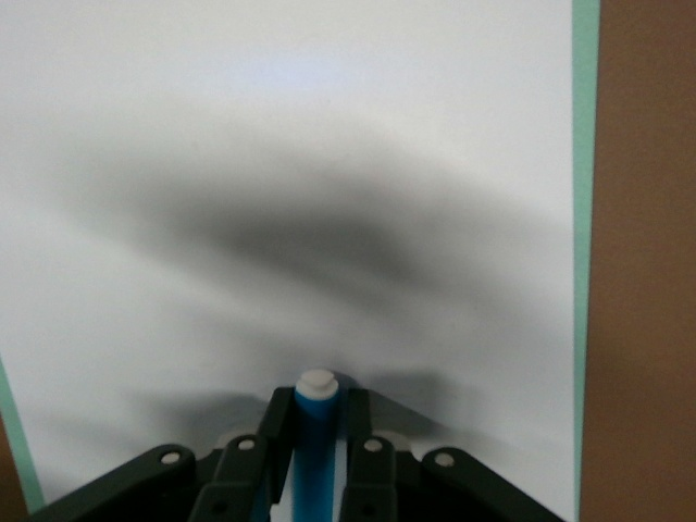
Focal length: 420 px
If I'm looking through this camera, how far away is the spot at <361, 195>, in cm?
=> 14 centimeters
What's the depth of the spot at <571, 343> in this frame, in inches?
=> 6 inches
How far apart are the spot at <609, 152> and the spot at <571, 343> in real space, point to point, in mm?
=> 68 millimeters
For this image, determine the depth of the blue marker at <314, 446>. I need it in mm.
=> 154 millimeters
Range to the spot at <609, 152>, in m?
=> 0.14 meters
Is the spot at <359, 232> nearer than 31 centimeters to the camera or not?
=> yes
